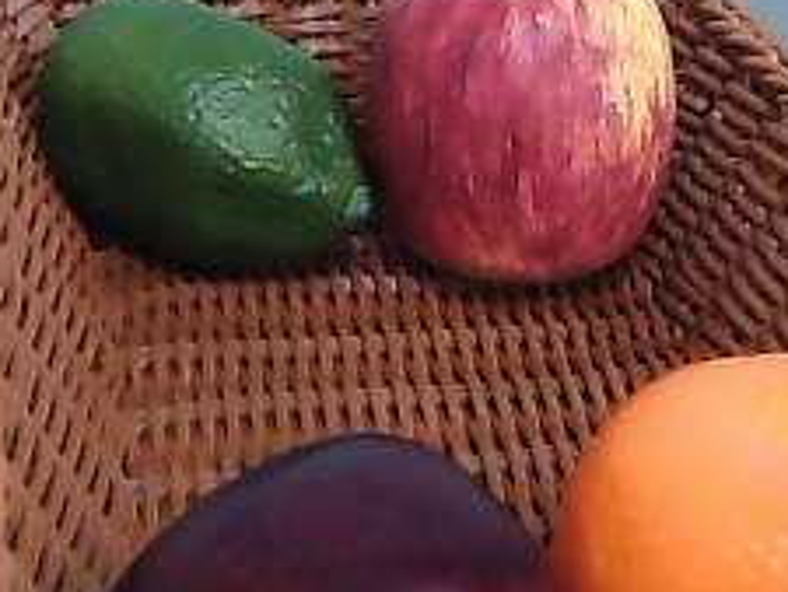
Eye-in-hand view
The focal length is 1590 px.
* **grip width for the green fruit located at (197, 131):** 5.7 centimeters.
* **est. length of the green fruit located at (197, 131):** 8.1 centimeters.
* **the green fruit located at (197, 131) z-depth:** 34.5 centimeters.
